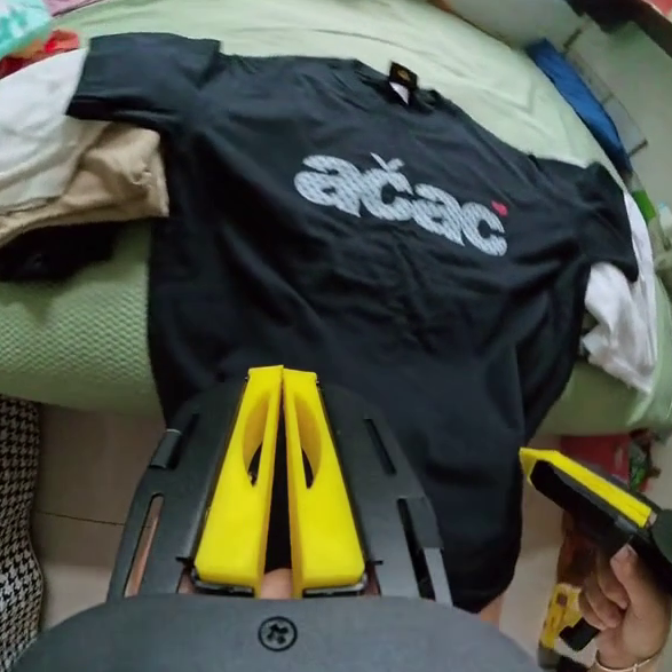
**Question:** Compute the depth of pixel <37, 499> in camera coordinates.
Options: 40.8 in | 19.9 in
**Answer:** 19.9 in

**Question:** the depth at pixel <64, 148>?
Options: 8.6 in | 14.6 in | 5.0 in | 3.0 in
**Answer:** 8.6 in

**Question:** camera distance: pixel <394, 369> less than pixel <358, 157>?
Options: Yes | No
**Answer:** Yes

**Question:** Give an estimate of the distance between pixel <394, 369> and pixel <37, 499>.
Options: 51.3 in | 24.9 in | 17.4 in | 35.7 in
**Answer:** 35.7 in

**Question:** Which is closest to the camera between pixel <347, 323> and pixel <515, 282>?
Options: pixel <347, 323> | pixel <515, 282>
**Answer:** pixel <347, 323>

